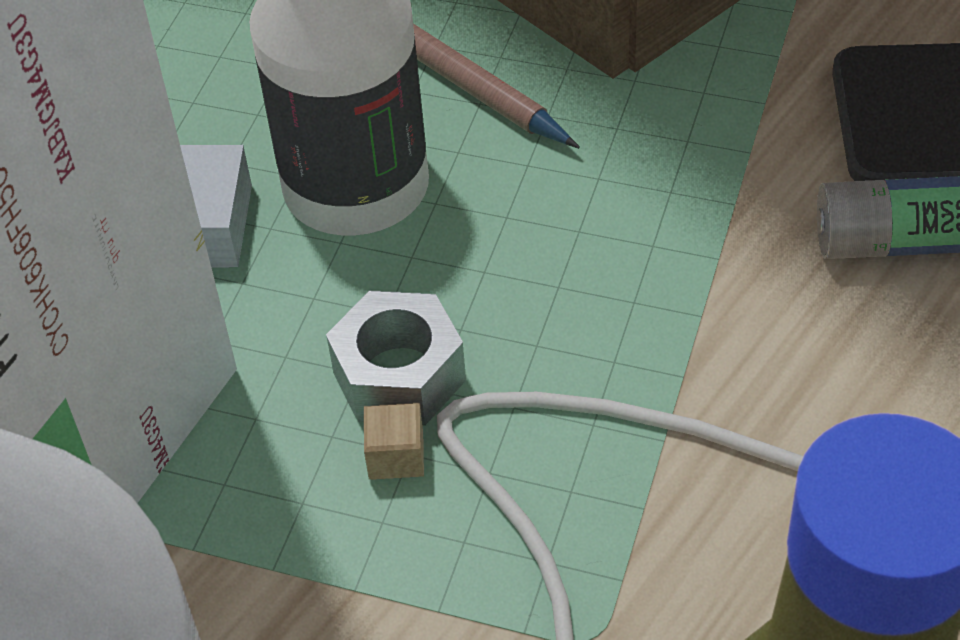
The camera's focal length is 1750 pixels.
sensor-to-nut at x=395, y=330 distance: 57.9 cm
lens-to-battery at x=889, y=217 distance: 58.3 cm
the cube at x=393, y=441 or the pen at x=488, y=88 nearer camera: the cube
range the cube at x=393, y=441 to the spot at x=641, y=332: 9.8 cm
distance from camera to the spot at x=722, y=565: 52.8 cm
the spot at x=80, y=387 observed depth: 49.7 cm
